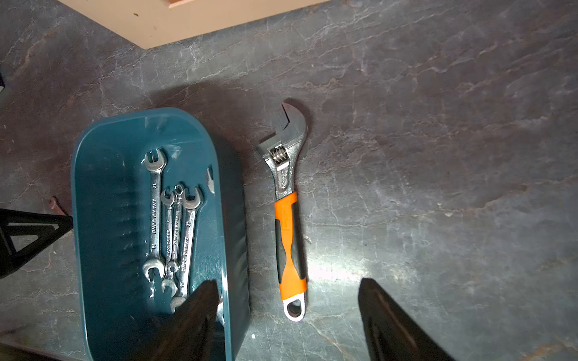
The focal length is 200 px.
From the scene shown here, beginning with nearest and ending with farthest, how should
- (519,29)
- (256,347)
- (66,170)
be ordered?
(519,29) → (256,347) → (66,170)

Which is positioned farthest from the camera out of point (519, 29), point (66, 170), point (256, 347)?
point (66, 170)

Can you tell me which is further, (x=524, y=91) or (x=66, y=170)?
(x=66, y=170)

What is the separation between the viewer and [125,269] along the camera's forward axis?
9.37 inches

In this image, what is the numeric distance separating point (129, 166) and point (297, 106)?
21.3 cm

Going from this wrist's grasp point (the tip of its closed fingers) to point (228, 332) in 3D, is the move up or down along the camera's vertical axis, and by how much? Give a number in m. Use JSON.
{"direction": "down", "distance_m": 0.062}

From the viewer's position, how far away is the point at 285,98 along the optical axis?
21.1 cm

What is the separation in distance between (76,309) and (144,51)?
1.176 feet

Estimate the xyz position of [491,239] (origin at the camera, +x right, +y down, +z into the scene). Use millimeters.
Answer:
(174, 49, 170)

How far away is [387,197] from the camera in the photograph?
18.9 centimetres

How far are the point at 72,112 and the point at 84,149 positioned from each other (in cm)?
15.2

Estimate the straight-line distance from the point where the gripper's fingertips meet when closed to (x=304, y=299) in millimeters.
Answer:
124

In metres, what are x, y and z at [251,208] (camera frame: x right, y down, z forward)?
(-0.038, 0.031, 0.224)

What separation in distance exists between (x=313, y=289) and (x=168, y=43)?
312mm

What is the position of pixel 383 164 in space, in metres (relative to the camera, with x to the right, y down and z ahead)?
(0.092, -0.012, 0.189)

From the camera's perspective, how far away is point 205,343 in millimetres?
85

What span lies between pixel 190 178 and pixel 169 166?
0.107ft

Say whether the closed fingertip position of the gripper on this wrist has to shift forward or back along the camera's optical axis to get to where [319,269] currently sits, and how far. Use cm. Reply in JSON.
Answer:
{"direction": "forward", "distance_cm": 11.1}

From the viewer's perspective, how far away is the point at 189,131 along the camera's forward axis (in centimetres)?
22.3

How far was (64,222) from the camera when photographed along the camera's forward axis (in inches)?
10.41

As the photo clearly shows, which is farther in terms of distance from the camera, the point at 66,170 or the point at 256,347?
the point at 66,170

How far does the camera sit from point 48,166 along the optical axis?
30.5 centimetres

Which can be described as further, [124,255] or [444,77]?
[124,255]

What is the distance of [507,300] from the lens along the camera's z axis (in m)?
0.169

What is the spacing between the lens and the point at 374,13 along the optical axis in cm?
18.8

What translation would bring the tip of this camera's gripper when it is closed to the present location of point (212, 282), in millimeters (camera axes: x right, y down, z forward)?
(-34, -6, -3)

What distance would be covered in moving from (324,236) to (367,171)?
7.3 cm
